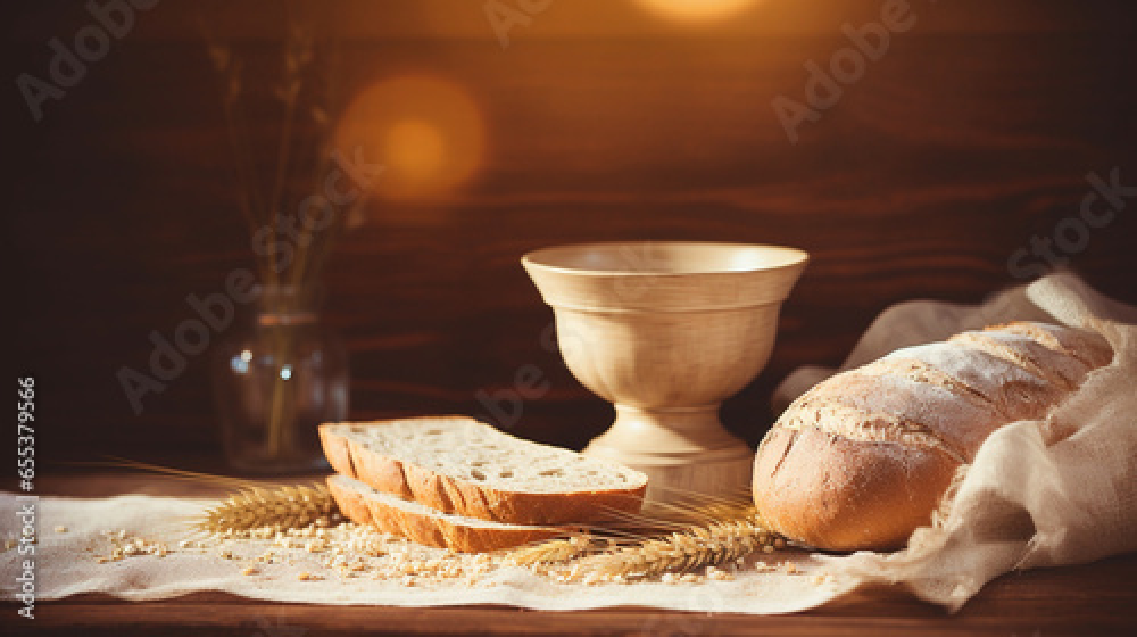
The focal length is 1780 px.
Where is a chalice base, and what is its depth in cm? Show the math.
Position in the image: (678, 453)
Opposite edges: (599, 435), (751, 474)
Apparent span = sqrt((751 - 599)^2 + (474 - 435)^2) = 157 px
Physical span ≈ 7.7 cm
Depth = focal length * physical span / apparent span = 1780 * 7.7 / 157 = 87.3 cm
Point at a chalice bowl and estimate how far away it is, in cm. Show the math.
Position in the image: (667, 346)
Opposite edges: (640, 242), (708, 494)
Apparent span = sqrt((708 - 640)^2 + (494 - 242)^2) = 261 px
Physical span ≈ 12.6 cm
Depth = focal length * physical span / apparent span = 1780 * 12.6 / 261 = 85.9 cm
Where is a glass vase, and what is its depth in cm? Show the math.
Position in the image: (280, 385)
Opposite edges: (267, 472), (296, 287)
Apparent span = sqrt((296 - 267)^2 + (472 - 287)^2) = 187 px
Physical span ≈ 10.0 cm
Depth = focal length * physical span / apparent span = 1780 * 10.0 / 187 = 95.2 cm
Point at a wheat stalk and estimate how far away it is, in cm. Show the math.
Position in the image: (685, 549)
Opposite edges: (578, 569), (781, 538)
Apparent span = sqrt((781 - 578)^2 + (569 - 538)^2) = 205 px
Physical span ≈ 9.0 cm
Depth = focal length * physical span / apparent span = 1780 * 9.0 / 205 = 78.1 cm
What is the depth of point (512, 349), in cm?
101.5
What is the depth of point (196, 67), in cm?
99.8
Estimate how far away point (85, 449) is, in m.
1.015
